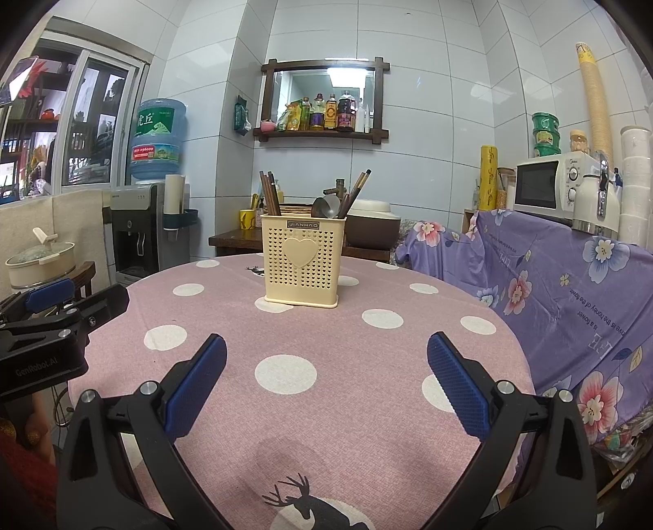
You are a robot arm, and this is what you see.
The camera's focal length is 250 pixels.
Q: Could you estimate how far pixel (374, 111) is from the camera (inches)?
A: about 48.1 in
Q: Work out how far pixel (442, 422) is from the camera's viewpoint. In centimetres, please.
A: about 18.8 cm
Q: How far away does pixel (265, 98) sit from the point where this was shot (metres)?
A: about 1.272 m
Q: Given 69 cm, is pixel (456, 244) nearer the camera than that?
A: no
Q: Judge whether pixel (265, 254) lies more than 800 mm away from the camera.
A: no
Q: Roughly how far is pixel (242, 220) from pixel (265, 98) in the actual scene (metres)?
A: about 0.786 m
